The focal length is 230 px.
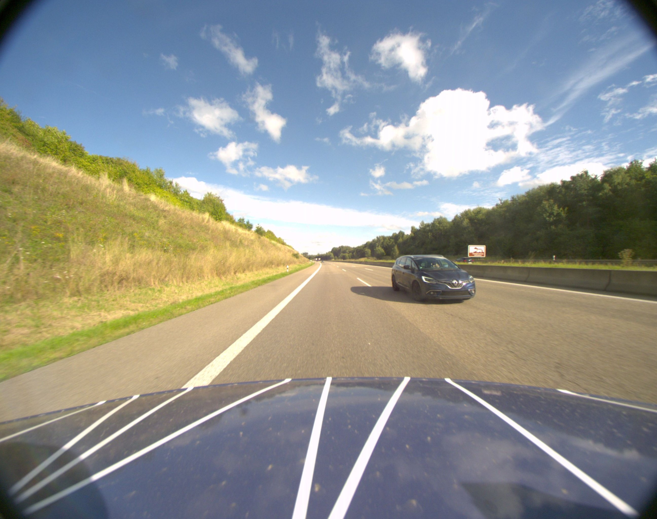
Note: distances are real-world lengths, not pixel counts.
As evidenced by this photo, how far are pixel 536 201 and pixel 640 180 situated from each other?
15.7m

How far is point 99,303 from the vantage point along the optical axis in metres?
8.03

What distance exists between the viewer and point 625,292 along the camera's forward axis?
8272 millimetres

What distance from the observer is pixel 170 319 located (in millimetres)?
6854

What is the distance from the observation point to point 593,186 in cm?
4436

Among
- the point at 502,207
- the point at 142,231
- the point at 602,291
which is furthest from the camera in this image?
the point at 502,207

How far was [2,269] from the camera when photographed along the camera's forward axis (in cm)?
641

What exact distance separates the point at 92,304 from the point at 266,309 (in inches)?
225

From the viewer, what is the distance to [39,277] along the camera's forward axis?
7355 millimetres

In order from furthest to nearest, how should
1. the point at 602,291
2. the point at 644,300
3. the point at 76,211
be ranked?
the point at 76,211 > the point at 602,291 > the point at 644,300

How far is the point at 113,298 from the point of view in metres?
8.67

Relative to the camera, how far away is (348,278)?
19.7 metres

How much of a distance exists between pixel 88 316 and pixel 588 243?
196 feet

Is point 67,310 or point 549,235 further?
point 549,235

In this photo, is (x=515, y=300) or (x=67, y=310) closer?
(x=67, y=310)

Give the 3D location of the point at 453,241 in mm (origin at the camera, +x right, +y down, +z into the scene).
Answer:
(41126, -6759, 76955)

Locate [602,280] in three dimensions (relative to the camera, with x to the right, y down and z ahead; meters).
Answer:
(10.70, 0.73, 9.05)

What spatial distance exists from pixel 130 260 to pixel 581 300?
62.3ft

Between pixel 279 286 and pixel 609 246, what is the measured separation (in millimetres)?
52639

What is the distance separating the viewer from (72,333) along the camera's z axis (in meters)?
6.08

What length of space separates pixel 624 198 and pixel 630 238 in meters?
15.9

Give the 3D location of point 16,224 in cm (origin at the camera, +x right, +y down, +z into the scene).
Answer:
(-1250, -148, 920)

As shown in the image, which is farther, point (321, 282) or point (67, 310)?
point (321, 282)
